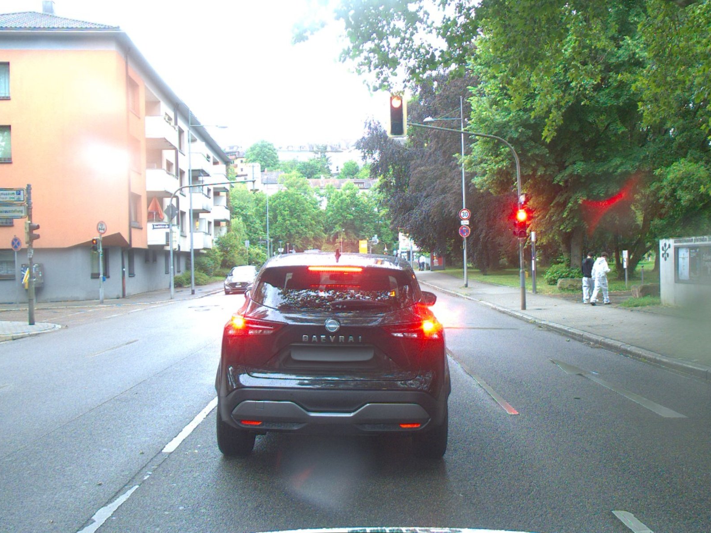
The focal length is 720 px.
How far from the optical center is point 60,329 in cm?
1978

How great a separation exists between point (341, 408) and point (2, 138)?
33551 mm

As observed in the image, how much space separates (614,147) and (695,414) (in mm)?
26769

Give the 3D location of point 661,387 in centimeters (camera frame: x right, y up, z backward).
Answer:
(397, -149, -926)

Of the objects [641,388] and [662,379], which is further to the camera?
[662,379]

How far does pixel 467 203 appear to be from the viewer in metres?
47.6

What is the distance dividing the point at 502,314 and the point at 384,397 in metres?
17.3

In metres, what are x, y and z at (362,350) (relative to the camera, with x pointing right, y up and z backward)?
(0.05, -0.57, -5.13)

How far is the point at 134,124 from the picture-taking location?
36.7m

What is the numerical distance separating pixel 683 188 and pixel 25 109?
29.0m

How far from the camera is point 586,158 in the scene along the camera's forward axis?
108 feet

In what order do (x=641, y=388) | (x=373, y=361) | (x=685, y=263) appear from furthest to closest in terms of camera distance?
(x=685, y=263) → (x=641, y=388) → (x=373, y=361)

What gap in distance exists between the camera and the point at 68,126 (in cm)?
3340

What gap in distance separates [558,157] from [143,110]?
21.7 metres

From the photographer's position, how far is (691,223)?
3194 cm

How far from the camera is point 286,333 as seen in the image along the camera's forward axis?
511 centimetres

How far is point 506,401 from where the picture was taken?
8301 millimetres

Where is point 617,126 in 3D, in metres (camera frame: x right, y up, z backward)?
(11.33, 5.77, -30.87)

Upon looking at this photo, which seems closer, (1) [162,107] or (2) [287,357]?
(2) [287,357]

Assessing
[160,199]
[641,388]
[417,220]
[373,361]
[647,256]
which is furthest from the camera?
[417,220]

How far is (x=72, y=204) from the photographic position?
33.4 m

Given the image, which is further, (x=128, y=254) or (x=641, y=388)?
(x=128, y=254)

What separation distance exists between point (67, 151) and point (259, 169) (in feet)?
29.0
